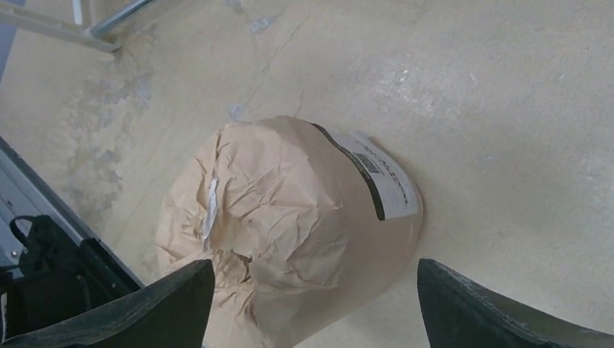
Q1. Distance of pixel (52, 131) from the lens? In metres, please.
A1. Roughly 0.458 m

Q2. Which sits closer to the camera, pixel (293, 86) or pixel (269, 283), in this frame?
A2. Pixel (269, 283)

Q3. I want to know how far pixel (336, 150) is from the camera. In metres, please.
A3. Roughly 0.194 m

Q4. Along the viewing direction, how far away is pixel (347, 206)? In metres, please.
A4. Roughly 0.168 m

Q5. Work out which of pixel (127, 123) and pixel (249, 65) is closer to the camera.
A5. Pixel (249, 65)

